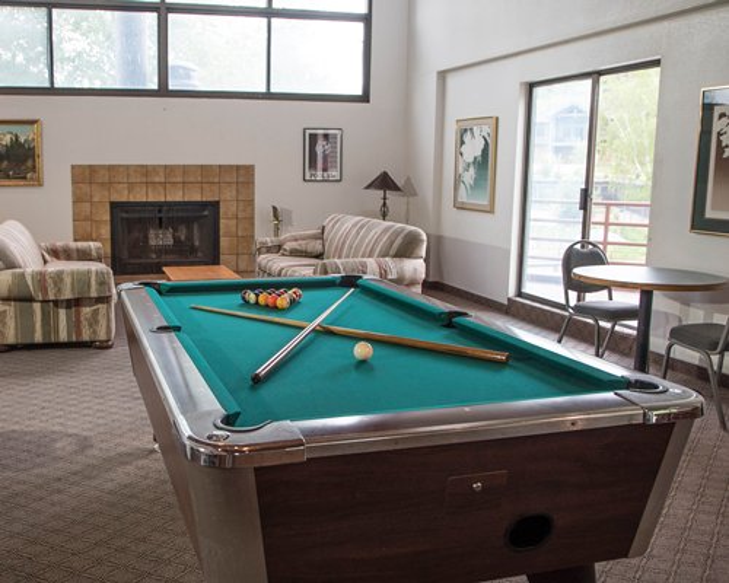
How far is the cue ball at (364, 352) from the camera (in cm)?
251.4
